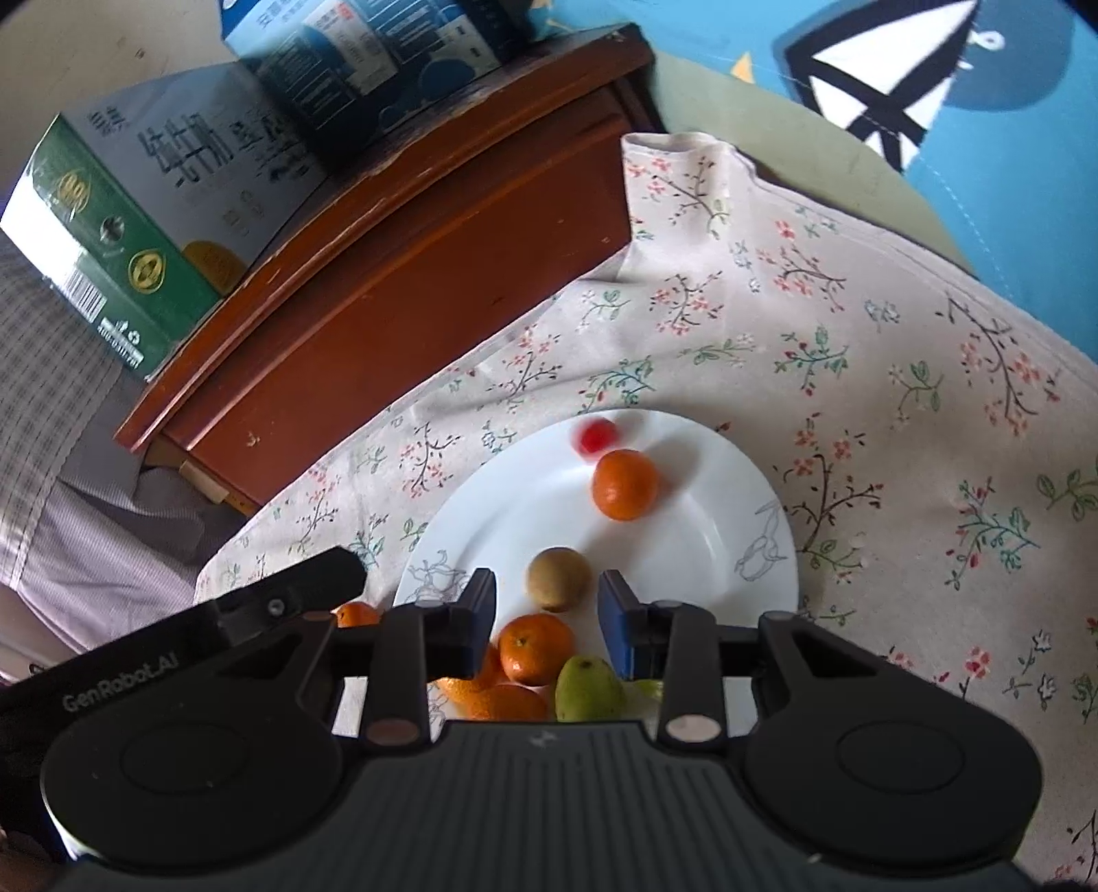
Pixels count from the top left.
Prompt: Reading the image line by line, starting at the top like a page of text, which of the red cherry tomato seen at (x=596, y=435) or the orange seen at (x=535, y=646) comes earlier?
Response: the red cherry tomato

Prompt: If a crop mistakenly cut the part of the white plate seen at (x=714, y=546) out of the photo, which half was removed, left or right?
Response: right

